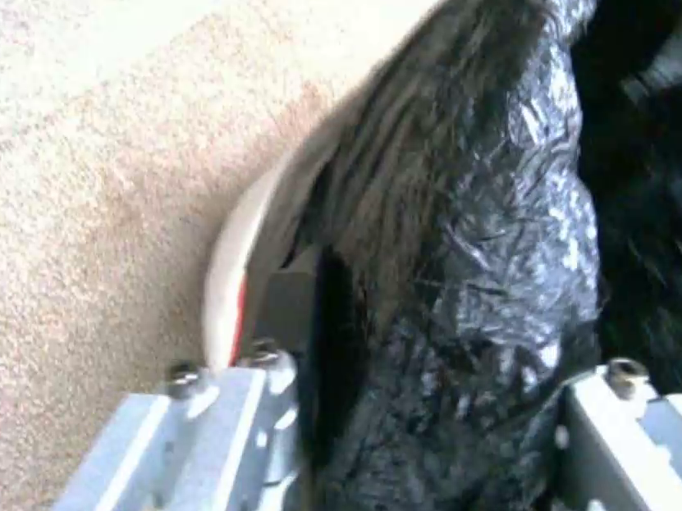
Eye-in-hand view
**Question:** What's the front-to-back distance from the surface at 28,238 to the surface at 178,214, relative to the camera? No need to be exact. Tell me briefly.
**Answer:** It's 2 in farther away.

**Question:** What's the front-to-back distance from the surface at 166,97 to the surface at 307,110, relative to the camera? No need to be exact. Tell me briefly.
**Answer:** It's 3 in farther away.

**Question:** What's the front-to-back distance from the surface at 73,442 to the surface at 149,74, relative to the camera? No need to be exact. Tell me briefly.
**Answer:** It's 2 in farther away.

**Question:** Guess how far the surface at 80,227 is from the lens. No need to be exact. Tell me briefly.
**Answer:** About 10 in.

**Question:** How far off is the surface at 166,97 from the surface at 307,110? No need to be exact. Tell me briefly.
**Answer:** Looks like 5 in.

